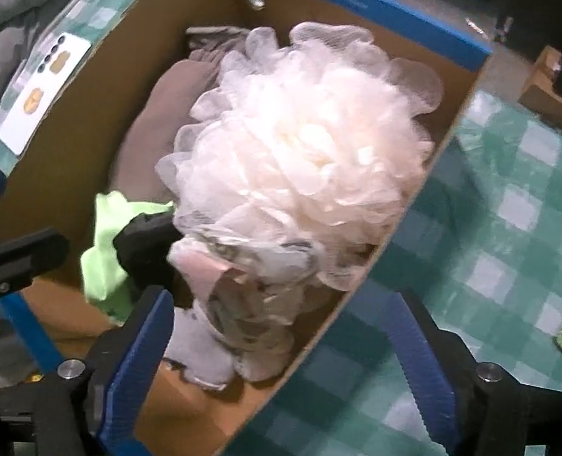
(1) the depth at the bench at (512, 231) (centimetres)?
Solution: About 25.5 cm.
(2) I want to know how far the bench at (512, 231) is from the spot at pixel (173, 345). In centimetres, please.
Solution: Just about 26.1 cm.
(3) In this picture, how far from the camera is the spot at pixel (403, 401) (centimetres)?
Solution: 25.1 cm or so.
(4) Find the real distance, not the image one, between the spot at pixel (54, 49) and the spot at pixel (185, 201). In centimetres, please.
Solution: It's about 36.2 cm.
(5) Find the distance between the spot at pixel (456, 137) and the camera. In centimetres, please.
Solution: That's 27.5 cm.
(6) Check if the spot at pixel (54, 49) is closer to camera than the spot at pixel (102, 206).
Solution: No.
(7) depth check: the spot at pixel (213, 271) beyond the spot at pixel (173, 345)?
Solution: No.
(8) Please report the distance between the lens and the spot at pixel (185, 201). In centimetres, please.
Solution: 19.9 cm.
